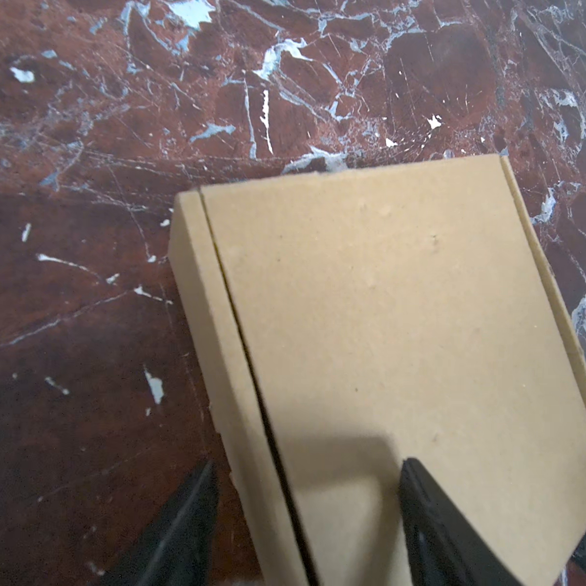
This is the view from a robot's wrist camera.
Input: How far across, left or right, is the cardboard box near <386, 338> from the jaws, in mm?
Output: 25 millimetres right, approximately.
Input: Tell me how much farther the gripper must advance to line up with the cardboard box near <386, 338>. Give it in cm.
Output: 2.4 centimetres in the pointing direction.
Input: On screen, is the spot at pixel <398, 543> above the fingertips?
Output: No.
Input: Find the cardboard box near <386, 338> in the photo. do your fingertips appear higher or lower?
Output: The fingertips are lower in the photo.
